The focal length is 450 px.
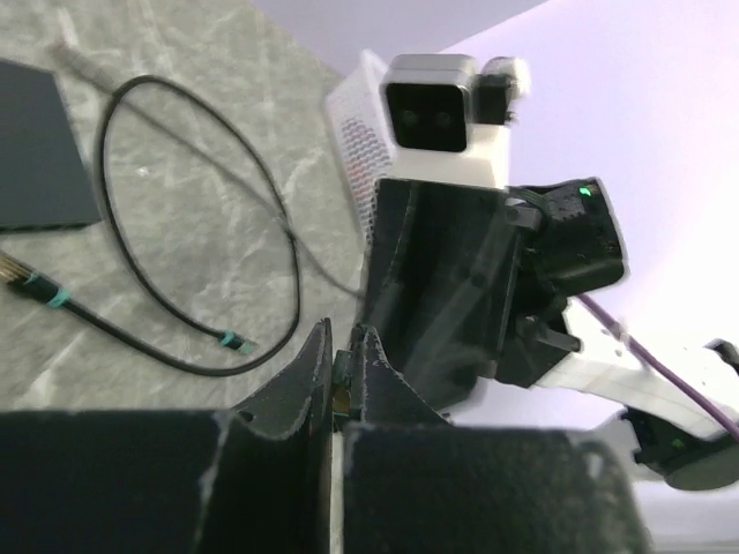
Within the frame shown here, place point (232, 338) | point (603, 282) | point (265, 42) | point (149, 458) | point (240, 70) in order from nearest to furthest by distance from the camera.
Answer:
point (149, 458) → point (603, 282) → point (232, 338) → point (240, 70) → point (265, 42)

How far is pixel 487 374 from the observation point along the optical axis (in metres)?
0.219

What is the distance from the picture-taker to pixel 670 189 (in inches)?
30.05

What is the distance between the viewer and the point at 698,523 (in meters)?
0.700

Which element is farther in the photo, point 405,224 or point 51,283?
point 51,283

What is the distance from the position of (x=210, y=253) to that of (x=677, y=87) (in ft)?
2.632

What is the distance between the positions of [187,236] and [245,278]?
7.6cm

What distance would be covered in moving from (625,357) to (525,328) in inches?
4.18

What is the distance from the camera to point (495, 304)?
0.208 m

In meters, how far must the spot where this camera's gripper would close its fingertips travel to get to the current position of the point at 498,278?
0.089

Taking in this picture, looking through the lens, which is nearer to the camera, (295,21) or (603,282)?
(603,282)

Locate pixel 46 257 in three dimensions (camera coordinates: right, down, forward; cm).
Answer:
(-20.0, -1.4, 27.9)

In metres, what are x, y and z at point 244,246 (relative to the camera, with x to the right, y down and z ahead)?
(-0.127, -0.034, 0.464)

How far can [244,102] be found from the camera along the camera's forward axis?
538 millimetres

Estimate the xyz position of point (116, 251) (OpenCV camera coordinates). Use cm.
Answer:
(-18.3, -2.1, 32.5)

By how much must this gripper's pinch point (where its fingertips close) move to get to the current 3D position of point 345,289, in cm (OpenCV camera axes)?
(-2.6, -0.4, 50.2)

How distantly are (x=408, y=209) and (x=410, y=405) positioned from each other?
0.466ft

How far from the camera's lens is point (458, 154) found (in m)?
0.228

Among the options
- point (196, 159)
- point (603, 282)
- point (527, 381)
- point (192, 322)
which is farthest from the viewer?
point (196, 159)

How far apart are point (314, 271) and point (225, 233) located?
0.162m

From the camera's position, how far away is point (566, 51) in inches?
31.93

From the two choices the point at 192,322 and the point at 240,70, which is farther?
the point at 240,70

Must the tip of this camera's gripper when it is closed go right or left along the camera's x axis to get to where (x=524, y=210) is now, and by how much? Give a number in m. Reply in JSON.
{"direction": "right", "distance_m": 0.080}

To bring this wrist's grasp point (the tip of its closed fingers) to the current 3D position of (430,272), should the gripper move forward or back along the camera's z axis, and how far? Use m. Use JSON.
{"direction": "forward", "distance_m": 0.054}

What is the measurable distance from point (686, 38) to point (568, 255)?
0.735m

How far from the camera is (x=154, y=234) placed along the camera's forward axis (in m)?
0.361

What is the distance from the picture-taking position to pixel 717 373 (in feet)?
1.239
